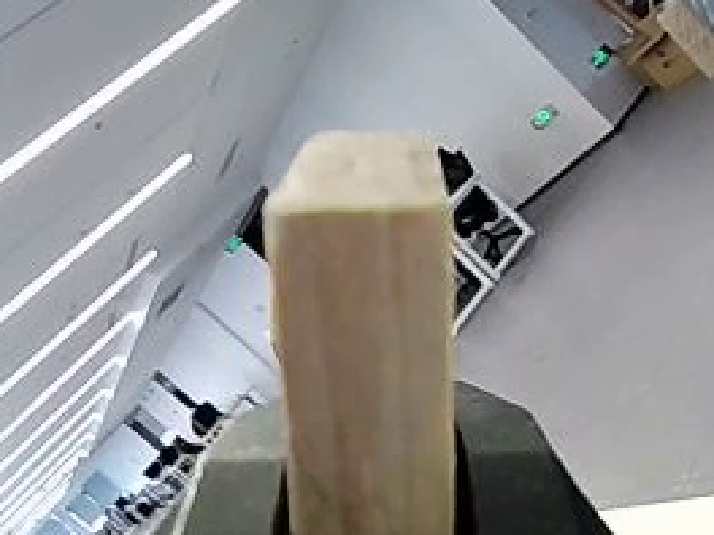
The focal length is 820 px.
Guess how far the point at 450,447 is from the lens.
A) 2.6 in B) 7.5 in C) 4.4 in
A
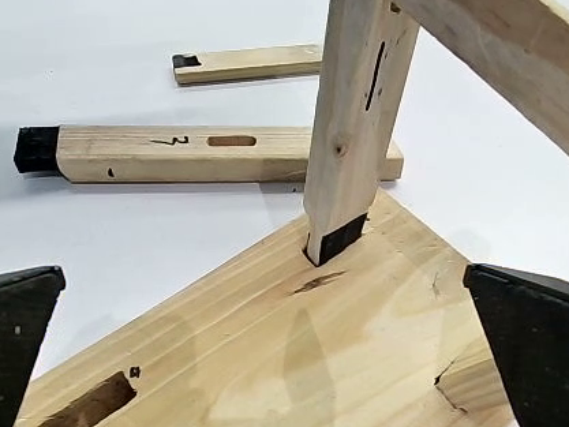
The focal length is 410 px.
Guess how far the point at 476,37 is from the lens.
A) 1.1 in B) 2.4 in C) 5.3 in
C
